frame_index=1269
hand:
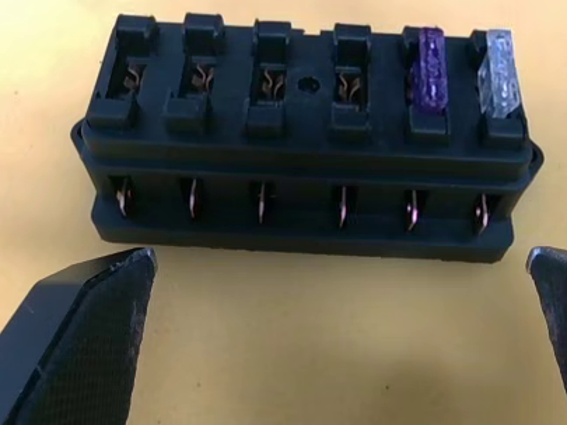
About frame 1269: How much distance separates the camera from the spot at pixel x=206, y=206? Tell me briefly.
I'd estimate 0.120 m.

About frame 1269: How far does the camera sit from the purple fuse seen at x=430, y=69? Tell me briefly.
Estimated at 0.108 m.

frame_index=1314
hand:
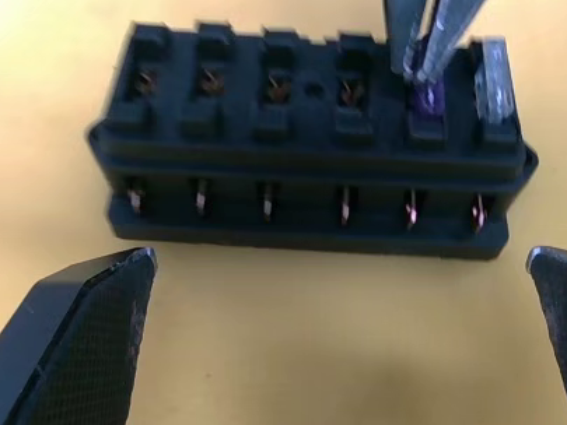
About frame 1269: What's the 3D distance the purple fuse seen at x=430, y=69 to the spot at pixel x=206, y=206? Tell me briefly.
They're about 0.054 m apart.

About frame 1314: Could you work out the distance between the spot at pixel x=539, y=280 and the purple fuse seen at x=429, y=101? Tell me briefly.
Straight line: 0.041 m.

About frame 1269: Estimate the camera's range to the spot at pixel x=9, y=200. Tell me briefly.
Depth: 0.132 m.

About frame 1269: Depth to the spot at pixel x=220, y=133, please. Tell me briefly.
Roughly 0.108 m from the viewpoint.

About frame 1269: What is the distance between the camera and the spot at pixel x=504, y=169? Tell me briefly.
0.104 m from the camera.

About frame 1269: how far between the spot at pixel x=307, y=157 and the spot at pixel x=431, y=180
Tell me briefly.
0.025 m or so.

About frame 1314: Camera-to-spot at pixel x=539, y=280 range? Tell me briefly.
Roughly 0.097 m.

